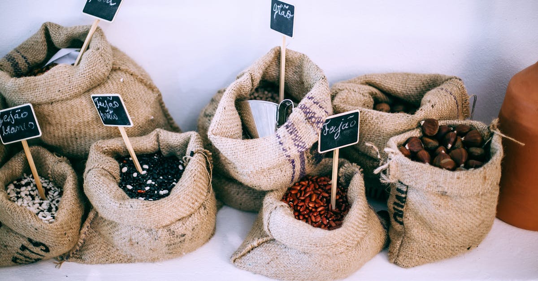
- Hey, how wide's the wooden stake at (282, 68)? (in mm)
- 9 millimeters
